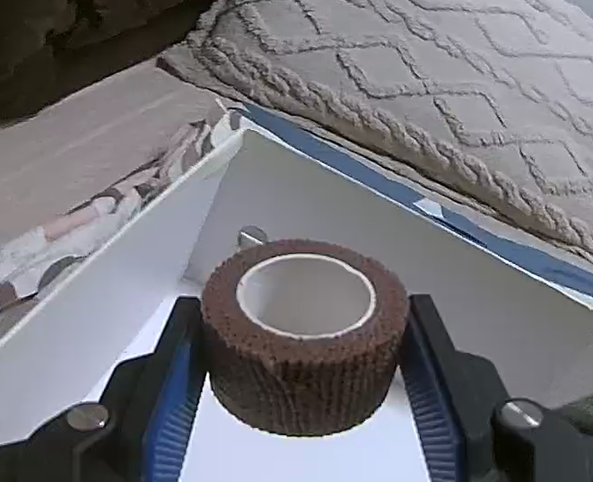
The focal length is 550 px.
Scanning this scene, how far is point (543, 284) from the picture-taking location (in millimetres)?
308

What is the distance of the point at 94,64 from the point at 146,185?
18.8cm

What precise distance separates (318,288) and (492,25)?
689 mm

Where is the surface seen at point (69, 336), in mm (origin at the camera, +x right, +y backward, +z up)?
(-80, -182, -35)

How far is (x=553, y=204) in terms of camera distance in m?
0.681

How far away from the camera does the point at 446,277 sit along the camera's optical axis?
319 millimetres

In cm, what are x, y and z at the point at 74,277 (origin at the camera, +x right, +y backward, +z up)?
(-6.8, -16.0, -1.3)

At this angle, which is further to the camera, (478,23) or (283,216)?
(478,23)

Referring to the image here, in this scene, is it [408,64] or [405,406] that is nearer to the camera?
[405,406]

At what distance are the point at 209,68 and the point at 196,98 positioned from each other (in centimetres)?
7.1

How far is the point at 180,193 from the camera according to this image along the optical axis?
240 mm

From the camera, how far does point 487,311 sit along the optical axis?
0.322 m

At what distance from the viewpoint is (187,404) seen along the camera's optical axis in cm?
10.0

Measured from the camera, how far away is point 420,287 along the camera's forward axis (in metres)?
0.325

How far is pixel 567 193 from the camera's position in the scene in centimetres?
68.7

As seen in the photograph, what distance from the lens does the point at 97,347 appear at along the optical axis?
22.9 cm

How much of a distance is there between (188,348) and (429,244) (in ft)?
0.764

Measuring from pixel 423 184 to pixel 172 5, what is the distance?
1.233 ft

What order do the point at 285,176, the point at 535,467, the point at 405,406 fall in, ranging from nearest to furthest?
the point at 535,467
the point at 285,176
the point at 405,406

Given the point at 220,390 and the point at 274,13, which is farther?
the point at 274,13

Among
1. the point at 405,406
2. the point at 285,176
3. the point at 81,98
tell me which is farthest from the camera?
the point at 81,98

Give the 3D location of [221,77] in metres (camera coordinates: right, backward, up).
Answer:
(-0.094, -0.656, 0.200)
